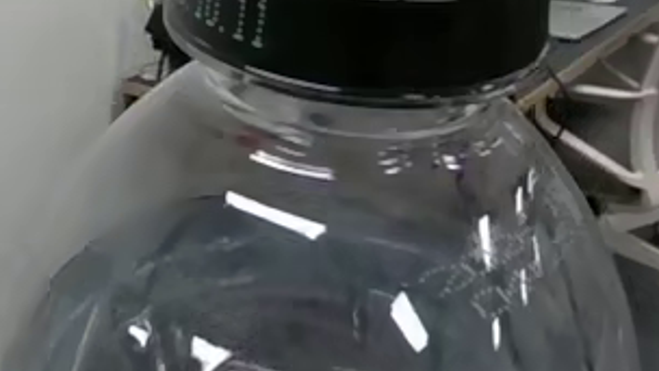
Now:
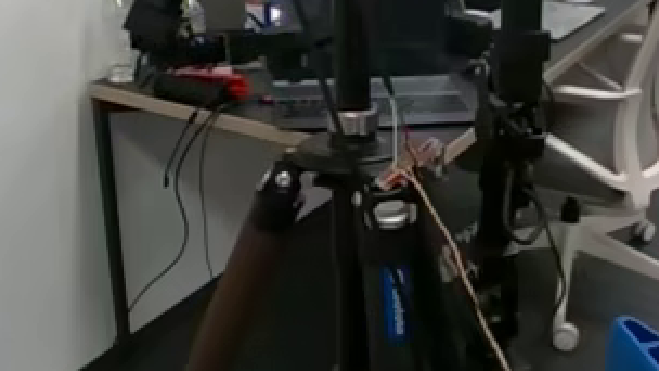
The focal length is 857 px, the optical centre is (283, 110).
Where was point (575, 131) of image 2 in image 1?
[594, 129]
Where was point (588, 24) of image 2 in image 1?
[608, 25]
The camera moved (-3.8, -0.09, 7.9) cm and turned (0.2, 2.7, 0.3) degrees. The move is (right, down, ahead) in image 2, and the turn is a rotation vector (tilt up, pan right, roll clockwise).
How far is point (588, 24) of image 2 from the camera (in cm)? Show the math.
Same point in image 1: (608, 25)
Lens distortion: small
With the camera's turn undone = (608, 25) rotated by (-0.2, -2.7, -0.3) degrees = (562, 28)
Shift in x = 562 - 588 = -26 px
Pixels from centre = 562 - 283 = 279 px
Depth = (focal length * move right - pixels from centre * move ahead) / shift = (857 * (-3.8) - 279 * 7.9) / (-26) = (-3256.6 - 2204.1) / (-26) = -5460.7 / (-26) = 210.0 cm
